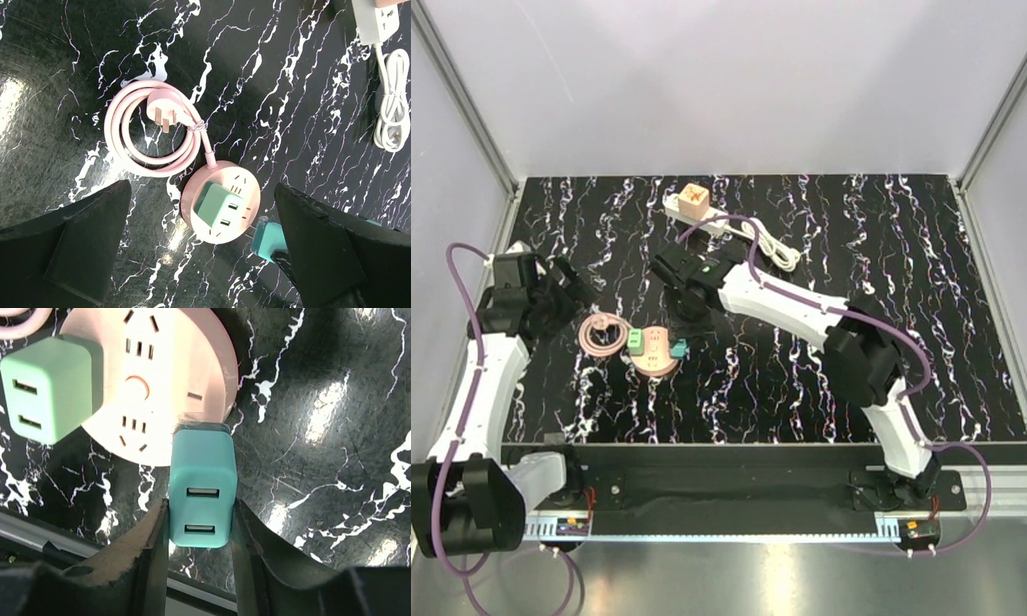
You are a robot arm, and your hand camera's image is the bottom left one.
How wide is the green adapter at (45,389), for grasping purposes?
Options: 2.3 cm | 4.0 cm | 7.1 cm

4.0 cm

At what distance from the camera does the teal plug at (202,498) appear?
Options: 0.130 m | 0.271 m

0.130 m

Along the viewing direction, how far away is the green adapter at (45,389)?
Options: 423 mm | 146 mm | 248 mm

146 mm

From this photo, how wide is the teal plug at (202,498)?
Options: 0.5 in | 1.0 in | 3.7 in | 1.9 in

1.0 in

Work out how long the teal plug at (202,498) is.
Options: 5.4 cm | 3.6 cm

5.4 cm

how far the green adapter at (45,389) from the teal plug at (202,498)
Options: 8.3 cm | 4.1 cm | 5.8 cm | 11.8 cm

8.3 cm

